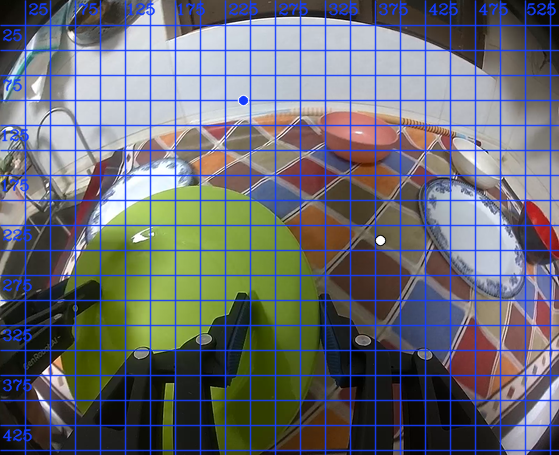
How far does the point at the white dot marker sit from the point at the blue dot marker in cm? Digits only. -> 34.3
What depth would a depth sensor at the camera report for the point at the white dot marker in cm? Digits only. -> 21.2
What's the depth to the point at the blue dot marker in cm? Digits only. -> 34.1
